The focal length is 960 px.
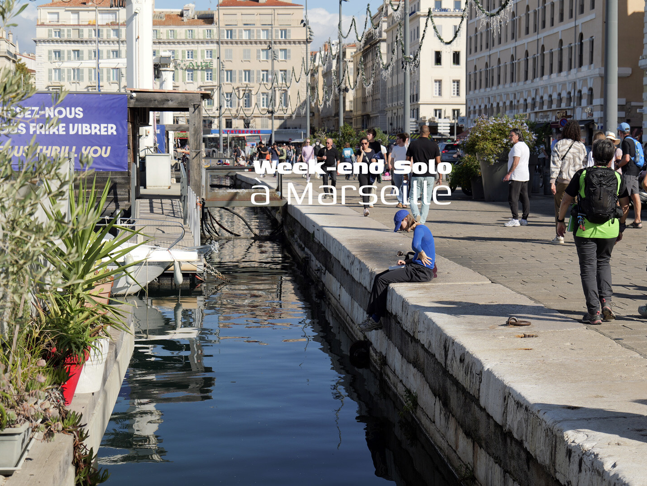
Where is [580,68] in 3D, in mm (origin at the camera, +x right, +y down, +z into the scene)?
(14756, -9990, 54885)

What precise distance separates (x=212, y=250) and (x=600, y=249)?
32.9ft

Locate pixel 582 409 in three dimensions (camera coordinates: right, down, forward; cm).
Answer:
(132, 85, 487)

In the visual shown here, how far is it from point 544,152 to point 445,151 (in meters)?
12.9

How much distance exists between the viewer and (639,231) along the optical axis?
15.3 m

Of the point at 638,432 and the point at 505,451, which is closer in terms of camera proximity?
the point at 638,432

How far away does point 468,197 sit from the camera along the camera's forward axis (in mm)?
24903

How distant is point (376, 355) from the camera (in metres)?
9.98

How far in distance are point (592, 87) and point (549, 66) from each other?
824 centimetres

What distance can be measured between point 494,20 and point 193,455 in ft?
68.3

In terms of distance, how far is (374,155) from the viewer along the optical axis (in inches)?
1068

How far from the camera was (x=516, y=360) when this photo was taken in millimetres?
5972

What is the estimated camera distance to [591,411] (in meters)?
4.83

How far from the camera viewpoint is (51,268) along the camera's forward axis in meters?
6.53

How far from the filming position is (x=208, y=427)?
8148 millimetres

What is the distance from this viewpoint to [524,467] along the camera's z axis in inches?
201

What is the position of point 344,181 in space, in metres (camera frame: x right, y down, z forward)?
(0.80, -2.38, 37.09)

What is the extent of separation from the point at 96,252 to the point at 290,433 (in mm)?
2294

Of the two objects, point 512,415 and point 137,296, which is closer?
point 512,415

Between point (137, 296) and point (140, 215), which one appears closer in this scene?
point (137, 296)

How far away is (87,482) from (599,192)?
4.48 m

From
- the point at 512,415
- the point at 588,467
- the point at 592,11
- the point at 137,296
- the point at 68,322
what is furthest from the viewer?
the point at 592,11

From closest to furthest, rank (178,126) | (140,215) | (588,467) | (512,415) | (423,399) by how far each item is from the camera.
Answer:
(588,467), (512,415), (423,399), (140,215), (178,126)
